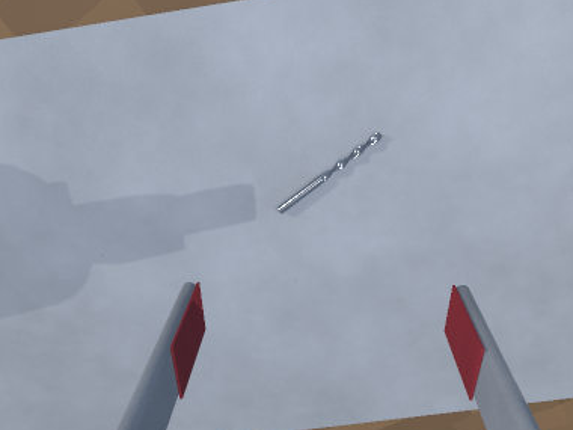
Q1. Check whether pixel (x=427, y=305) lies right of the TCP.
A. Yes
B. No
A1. A

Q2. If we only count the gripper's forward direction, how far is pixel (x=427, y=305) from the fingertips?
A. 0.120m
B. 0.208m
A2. A

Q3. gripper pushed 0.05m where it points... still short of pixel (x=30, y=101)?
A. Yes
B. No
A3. A

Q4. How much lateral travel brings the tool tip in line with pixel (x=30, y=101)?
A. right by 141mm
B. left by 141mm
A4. B

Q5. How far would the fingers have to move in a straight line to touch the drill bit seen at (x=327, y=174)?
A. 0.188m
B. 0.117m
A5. B

